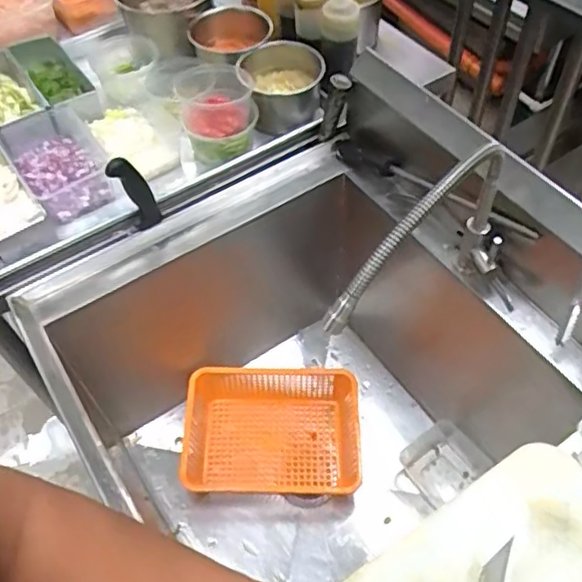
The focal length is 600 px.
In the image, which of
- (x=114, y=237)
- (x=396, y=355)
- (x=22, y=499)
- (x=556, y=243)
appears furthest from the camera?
(x=396, y=355)

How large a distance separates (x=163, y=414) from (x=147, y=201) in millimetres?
450

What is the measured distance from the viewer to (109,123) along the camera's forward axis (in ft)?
3.155

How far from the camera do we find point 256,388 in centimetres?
111.6

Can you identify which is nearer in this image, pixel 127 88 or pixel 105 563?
pixel 105 563

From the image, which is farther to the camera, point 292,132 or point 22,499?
point 292,132

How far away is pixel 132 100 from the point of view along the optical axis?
1.066 meters

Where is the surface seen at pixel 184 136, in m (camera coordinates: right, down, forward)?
(-0.161, -0.234, 0.909)

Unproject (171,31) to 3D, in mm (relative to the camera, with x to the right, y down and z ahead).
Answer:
(-222, -480, 1113)

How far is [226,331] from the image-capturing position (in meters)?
1.109

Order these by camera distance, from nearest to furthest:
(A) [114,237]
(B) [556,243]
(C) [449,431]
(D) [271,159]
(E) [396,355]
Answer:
(B) [556,243], (A) [114,237], (D) [271,159], (C) [449,431], (E) [396,355]

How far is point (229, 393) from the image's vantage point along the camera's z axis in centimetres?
110.8

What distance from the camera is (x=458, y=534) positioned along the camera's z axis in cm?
57.1

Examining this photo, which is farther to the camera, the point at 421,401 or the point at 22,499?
the point at 421,401

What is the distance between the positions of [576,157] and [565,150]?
47mm

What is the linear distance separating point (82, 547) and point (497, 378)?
88.1 cm

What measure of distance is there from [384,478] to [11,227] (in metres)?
0.723

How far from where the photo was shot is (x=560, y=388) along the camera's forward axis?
1.037 metres

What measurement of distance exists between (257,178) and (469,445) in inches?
23.34

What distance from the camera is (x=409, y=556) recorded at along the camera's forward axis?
0.561 m

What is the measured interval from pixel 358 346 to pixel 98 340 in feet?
1.736

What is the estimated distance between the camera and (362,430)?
3.635ft

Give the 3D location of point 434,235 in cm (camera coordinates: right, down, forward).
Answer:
(20.4, -8.0, 85.6)
